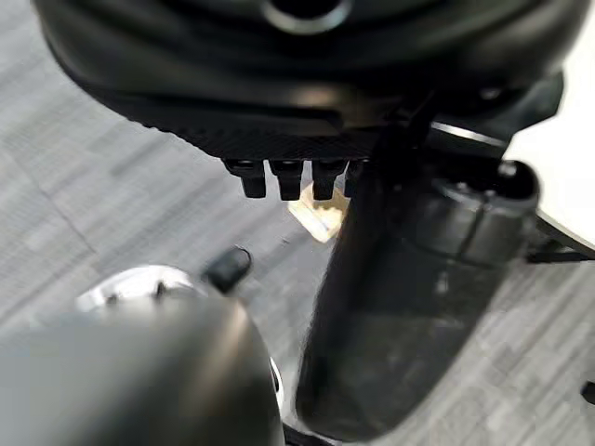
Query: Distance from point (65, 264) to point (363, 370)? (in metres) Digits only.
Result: 0.700
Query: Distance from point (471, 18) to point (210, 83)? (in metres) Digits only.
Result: 0.042
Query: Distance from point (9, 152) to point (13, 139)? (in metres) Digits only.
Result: 0.028
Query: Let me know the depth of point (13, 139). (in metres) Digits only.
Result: 0.569
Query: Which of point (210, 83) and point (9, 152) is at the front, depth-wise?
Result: point (210, 83)
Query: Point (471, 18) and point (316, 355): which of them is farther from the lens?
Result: point (316, 355)
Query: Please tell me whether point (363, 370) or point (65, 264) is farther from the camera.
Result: point (65, 264)
